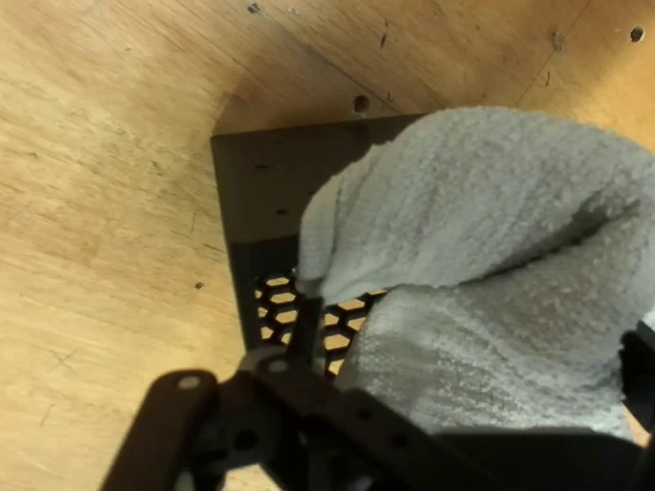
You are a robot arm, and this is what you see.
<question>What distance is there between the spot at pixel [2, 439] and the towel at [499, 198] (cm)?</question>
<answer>roughly 31.1 cm</answer>
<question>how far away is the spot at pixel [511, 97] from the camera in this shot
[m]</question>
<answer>roughly 0.285 m</answer>
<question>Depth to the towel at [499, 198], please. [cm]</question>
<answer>roughly 12.4 cm</answer>
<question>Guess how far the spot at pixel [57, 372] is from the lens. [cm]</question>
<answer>roughly 28.9 cm</answer>
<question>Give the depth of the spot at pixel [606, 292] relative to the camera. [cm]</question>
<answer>roughly 12.0 cm</answer>
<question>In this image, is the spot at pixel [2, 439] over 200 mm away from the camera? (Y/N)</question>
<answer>Y</answer>
